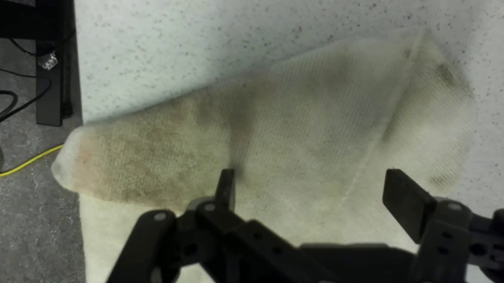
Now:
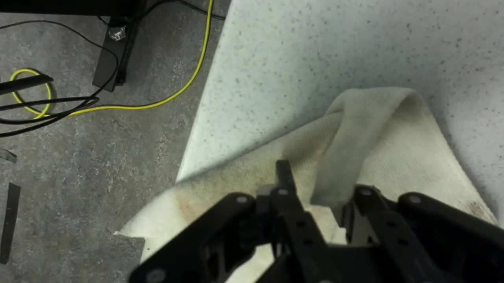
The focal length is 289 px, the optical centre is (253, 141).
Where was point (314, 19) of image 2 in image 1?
out of view
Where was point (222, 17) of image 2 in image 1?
hidden
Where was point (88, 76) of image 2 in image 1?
[30, 118]
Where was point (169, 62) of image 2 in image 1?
hidden
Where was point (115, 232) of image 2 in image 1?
hidden
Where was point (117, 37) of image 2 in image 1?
[49, 66]
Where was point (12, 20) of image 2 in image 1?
out of view
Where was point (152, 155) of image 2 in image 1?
hidden
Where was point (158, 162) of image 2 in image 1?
hidden
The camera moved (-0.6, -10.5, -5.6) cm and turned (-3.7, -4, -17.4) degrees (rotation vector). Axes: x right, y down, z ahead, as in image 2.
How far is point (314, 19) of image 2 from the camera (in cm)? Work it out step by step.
Match in image 1: out of view, so can't triangulate
Depth ≈ 16.2 cm
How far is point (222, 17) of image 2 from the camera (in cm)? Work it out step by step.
Match in image 1: hidden, so can't triangulate
Depth ≈ 96.5 cm
